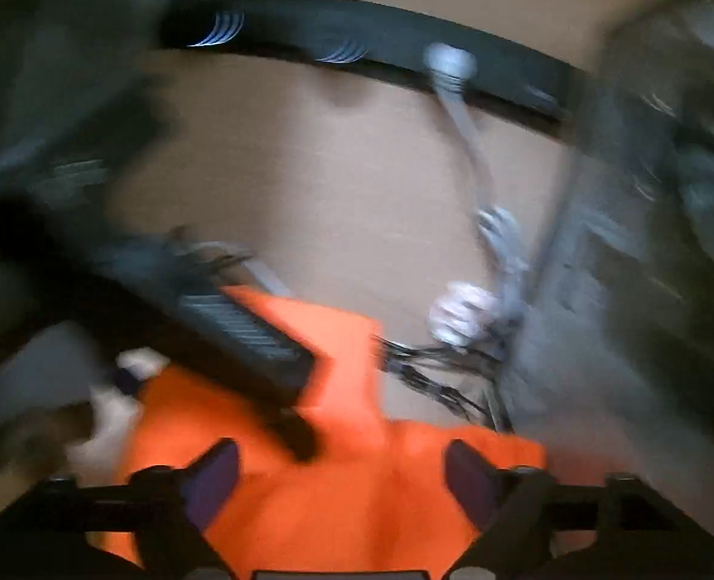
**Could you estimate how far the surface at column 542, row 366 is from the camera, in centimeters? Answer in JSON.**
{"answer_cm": 36.3}

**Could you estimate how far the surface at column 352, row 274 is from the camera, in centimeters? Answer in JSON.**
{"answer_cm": 53.8}

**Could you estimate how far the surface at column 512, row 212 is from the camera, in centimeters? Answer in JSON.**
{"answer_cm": 47.0}

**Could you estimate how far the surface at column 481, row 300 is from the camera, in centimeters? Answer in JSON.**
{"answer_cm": 49.3}

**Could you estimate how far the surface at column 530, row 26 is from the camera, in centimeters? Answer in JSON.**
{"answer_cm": 42.6}

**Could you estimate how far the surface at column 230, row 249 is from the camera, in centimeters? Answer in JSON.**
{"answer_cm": 52.3}

